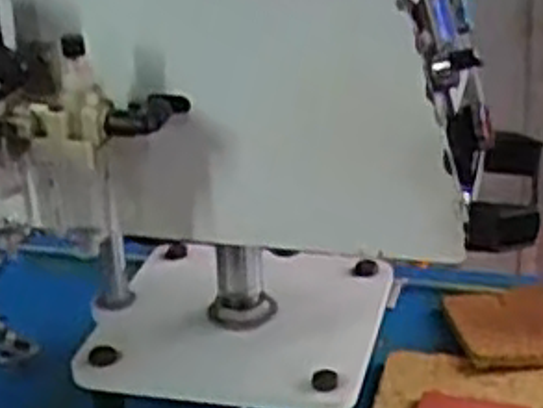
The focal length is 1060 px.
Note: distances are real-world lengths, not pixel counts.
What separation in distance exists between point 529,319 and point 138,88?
14.91 inches

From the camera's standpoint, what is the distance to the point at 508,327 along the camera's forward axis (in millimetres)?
816

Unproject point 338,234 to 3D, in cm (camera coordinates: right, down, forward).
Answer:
(3.9, 1.8, 61.7)

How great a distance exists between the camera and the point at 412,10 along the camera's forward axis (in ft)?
1.856

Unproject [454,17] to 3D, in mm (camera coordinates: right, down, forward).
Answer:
(116, -117, 666)

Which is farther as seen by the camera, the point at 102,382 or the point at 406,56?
the point at 102,382

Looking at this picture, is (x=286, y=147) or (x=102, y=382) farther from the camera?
(x=102, y=382)

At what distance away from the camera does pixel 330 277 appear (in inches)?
31.40

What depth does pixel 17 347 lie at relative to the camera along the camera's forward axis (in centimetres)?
81.1

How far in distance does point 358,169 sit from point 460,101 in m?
0.098

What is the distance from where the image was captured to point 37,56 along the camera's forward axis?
1.984ft

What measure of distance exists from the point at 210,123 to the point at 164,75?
3.8cm

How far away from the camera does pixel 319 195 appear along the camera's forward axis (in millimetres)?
608

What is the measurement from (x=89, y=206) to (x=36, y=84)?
7.6 centimetres

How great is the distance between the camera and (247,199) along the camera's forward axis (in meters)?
0.623

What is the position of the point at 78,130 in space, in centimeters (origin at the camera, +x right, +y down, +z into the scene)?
(-10.3, -3.9, 57.4)

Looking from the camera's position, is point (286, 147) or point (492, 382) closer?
point (286, 147)

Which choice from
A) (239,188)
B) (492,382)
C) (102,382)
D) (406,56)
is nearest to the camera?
(406,56)

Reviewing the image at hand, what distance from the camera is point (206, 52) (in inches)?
23.06

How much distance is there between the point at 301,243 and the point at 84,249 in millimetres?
127

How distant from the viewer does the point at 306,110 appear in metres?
0.585

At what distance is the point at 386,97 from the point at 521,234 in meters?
0.119

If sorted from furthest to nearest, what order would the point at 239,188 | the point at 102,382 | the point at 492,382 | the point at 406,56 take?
the point at 492,382
the point at 102,382
the point at 239,188
the point at 406,56
